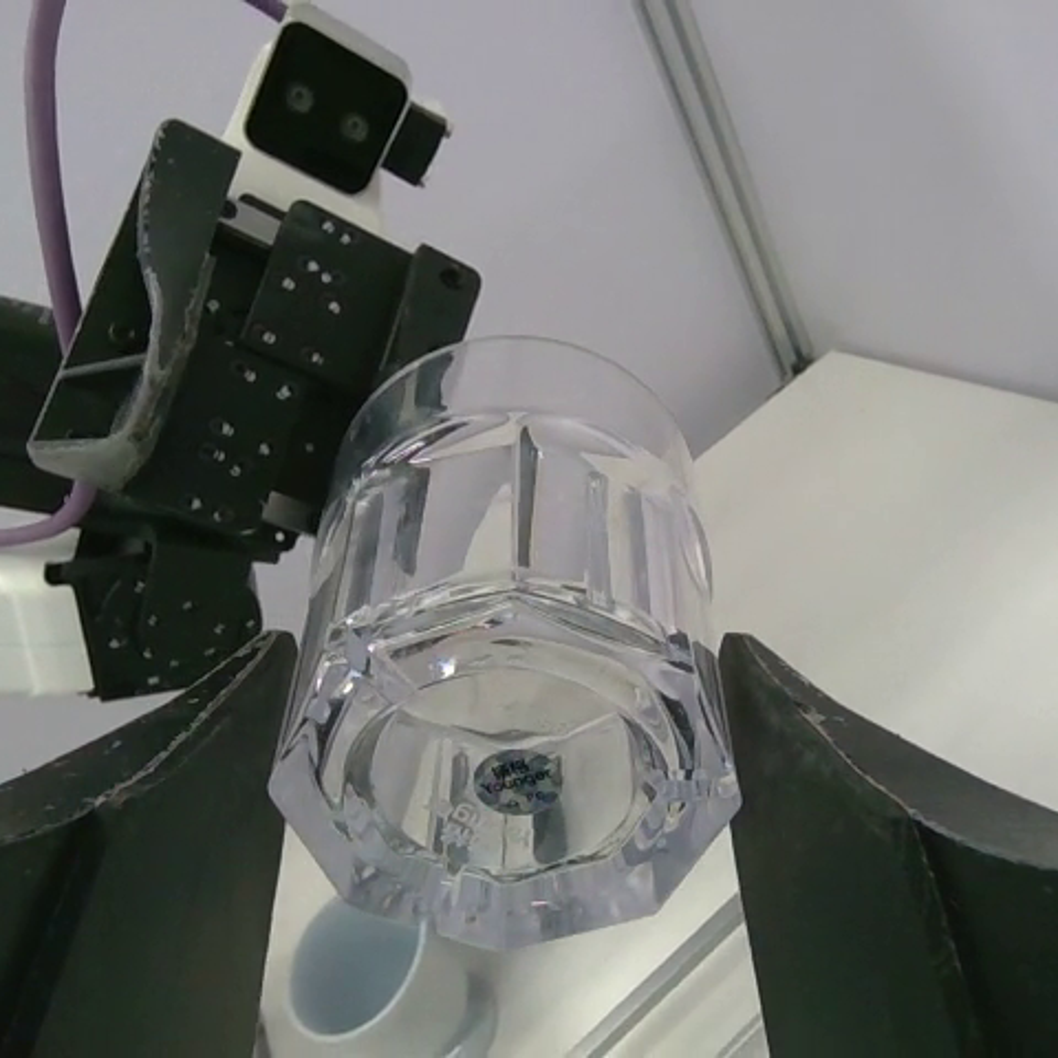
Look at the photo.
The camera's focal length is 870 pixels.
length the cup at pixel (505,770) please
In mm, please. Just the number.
109

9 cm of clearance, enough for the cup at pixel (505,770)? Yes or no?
yes

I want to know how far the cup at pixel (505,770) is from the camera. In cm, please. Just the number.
12.2

